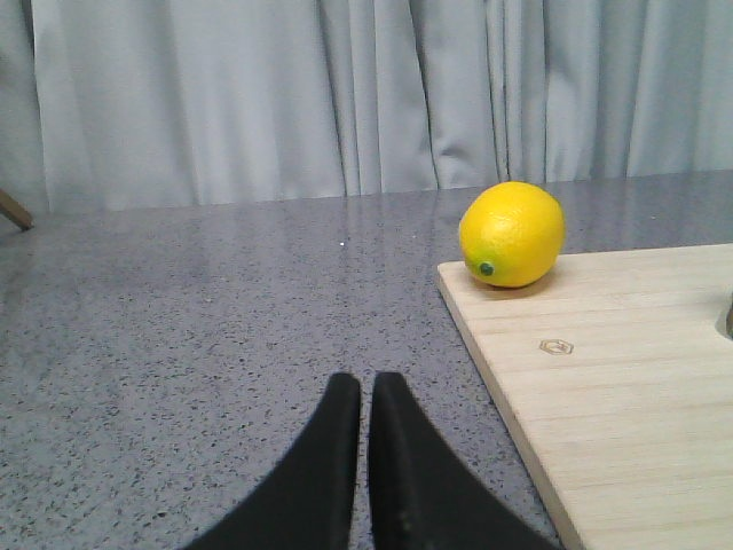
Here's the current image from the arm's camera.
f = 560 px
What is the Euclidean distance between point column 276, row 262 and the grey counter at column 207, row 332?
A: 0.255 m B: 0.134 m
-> B
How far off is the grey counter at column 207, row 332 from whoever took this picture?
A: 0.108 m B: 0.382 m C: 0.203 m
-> B
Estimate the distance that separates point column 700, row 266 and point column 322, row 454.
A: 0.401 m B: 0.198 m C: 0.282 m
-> A
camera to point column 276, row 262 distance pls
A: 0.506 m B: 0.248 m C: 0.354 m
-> A
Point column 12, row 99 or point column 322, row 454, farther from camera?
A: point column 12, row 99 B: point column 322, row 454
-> A
